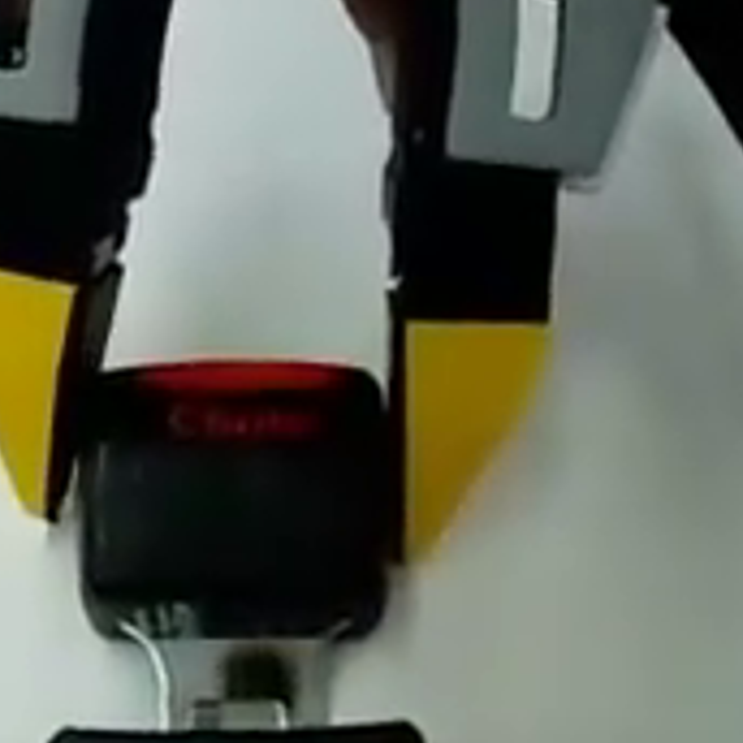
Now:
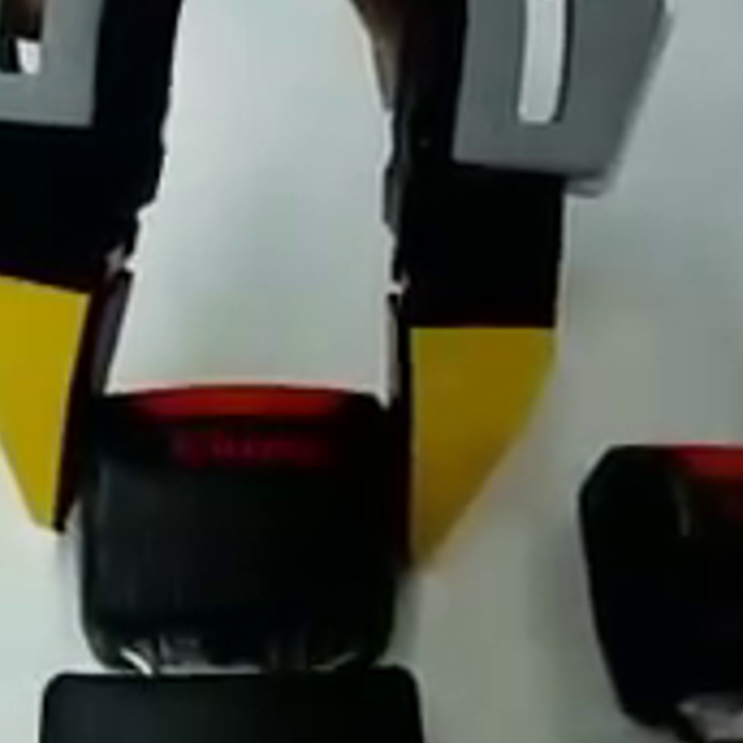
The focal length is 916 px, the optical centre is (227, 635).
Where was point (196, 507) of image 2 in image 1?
moved
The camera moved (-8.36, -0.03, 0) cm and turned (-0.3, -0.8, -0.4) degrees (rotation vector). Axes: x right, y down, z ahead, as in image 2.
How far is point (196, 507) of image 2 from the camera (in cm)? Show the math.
Match in image 1: it moved, so can't triangulate
Depth: about 13.6 cm
